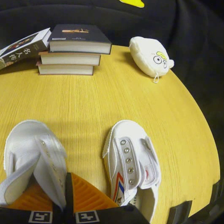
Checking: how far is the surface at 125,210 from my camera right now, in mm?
66 millimeters
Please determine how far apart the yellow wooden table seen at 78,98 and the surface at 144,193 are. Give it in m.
0.268 meters
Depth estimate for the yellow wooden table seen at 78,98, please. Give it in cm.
32.2 centimeters
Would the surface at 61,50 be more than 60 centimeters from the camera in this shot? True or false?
false
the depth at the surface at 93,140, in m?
0.257 meters
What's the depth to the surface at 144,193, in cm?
17.0 centimeters
